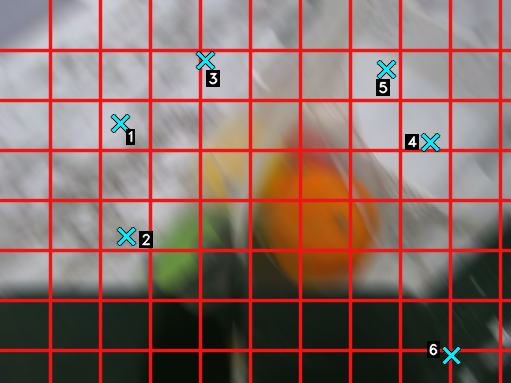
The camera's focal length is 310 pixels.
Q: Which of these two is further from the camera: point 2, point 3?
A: point 3
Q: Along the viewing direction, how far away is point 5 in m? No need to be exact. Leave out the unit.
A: 0.47
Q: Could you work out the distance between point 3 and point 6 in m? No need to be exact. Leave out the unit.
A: 0.53
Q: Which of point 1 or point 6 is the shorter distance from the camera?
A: point 6
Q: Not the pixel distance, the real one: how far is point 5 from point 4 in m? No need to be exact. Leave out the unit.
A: 0.13
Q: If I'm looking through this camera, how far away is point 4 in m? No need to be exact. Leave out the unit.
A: 0.43
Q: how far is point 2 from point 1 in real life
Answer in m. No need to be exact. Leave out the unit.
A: 0.18
